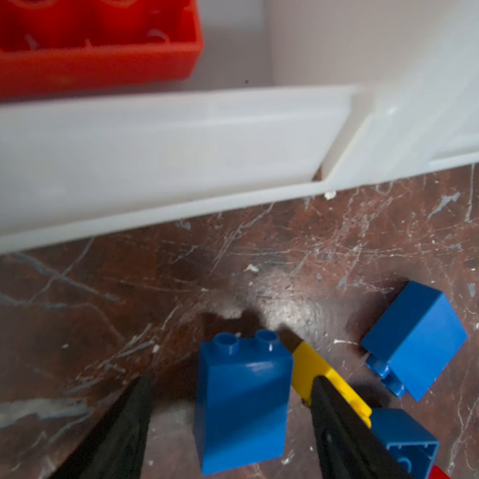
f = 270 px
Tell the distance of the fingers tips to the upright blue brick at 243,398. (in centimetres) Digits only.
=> 0.6
